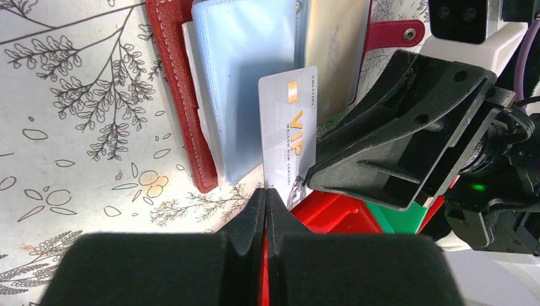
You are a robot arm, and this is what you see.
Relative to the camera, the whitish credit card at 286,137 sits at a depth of 0.153m.
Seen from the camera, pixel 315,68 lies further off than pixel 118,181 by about 0.027m.
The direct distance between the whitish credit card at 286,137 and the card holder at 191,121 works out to 0.052m.
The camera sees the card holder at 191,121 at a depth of 0.133m.
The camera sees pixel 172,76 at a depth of 0.117m.
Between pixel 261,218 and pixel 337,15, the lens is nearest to pixel 261,218.
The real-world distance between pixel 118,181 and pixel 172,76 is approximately 0.055m.
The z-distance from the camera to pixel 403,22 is 0.216m.
